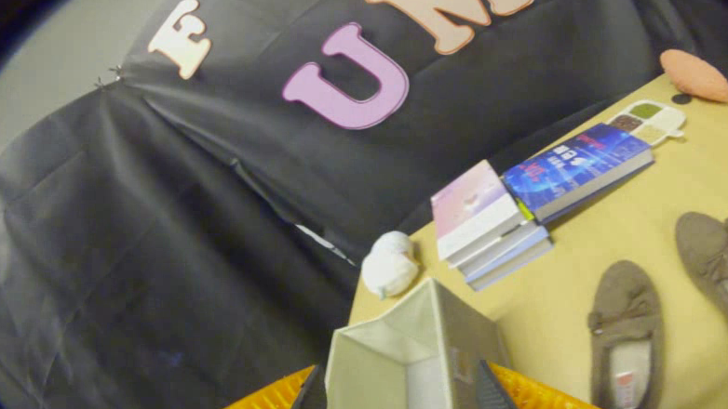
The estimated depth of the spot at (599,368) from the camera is 208 millimeters.
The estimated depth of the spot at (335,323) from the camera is 900 millimeters.
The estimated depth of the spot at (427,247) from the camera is 758 millimeters.
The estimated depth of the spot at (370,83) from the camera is 787 millimeters.
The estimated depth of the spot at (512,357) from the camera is 332 millimeters.
